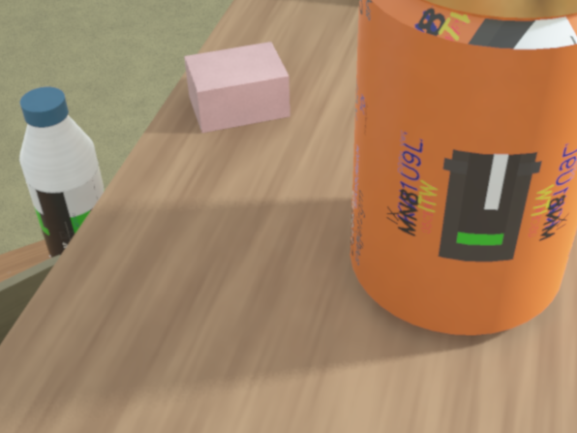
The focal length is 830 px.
Where along the depth axis is the bottle at (58, 167), counting from the camera, in cm? -> Approx. 58.5 centimeters
Where along the depth axis is the block at (237, 86), counting from the camera, in cm? -> Approx. 37.6 centimeters
Where along the depth axis is the spot at (33, 235), counting from the camera, in cm? -> Approx. 174.8 centimeters
Where along the depth axis is the spot at (84, 181), counting from the camera, in cm? -> Approx. 60.2 centimeters
Where along the depth axis is the spot at (59, 173), counting from the camera, in cm? -> Approx. 58.6 centimeters
Where along the depth axis is the spot at (125, 135), counting from the camera, in cm? -> Approx. 199.6 centimeters
Compute the depth of the spot at (222, 239) in camera coordinates. Answer in cm. -> Approx. 33.6 centimeters
